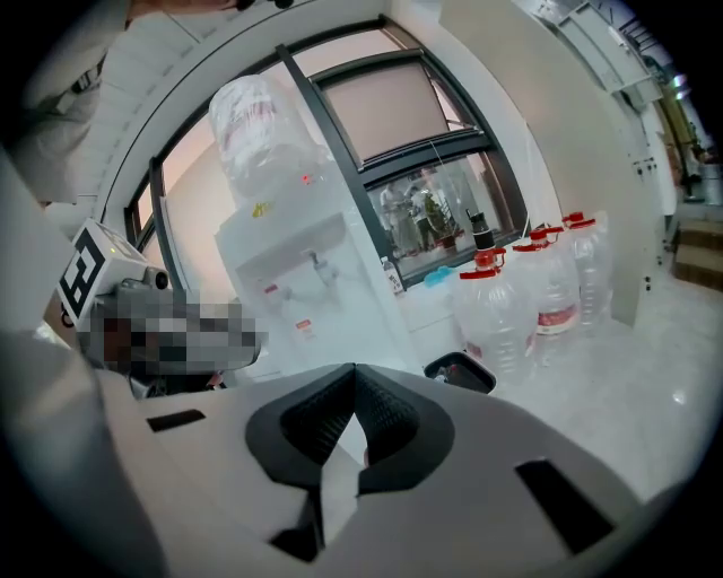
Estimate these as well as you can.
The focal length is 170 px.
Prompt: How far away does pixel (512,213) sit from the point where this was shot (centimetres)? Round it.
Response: 84

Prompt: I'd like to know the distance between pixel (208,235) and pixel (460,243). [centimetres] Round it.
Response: 188

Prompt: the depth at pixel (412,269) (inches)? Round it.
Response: 41

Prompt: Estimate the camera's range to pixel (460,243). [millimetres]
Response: 1057

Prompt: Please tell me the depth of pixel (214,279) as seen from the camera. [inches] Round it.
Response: 45

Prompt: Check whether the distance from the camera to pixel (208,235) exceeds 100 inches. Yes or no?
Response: no

